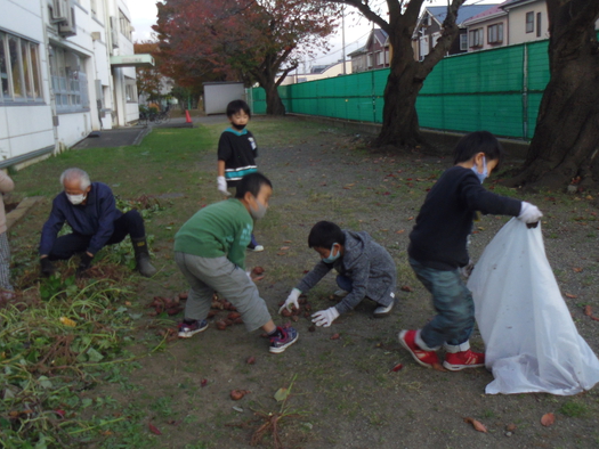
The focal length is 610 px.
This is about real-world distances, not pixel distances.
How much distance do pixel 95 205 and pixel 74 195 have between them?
0.24 metres

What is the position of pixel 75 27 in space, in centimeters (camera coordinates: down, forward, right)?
(-662, 2007, -752)

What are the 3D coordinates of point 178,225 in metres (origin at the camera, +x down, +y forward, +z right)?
(0.01, 7.43, -1.49)

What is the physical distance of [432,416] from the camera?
10.5 feet

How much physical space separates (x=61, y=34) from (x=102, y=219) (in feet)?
51.4

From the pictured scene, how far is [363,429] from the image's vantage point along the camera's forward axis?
10.2ft

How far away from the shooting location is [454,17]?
491 inches

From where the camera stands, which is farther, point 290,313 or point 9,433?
point 290,313

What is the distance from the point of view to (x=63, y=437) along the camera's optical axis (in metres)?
2.94

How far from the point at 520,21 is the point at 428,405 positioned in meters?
42.9

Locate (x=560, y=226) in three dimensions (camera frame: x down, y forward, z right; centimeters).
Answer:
(2, 678, 282)

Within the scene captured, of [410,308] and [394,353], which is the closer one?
[394,353]

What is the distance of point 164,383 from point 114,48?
34481 mm

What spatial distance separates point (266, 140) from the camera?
784 inches

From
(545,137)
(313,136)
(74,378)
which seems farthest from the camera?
(313,136)

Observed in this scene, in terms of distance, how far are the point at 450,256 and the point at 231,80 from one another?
52559 millimetres

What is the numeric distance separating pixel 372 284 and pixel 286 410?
151 cm

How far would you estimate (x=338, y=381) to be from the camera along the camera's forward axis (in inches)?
142

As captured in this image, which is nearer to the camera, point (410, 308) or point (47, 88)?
point (410, 308)

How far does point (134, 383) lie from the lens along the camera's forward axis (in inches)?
140

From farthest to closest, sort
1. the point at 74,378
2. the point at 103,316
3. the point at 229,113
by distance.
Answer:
the point at 229,113, the point at 103,316, the point at 74,378

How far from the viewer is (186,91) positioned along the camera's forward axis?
73466 millimetres

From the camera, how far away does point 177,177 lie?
455 inches
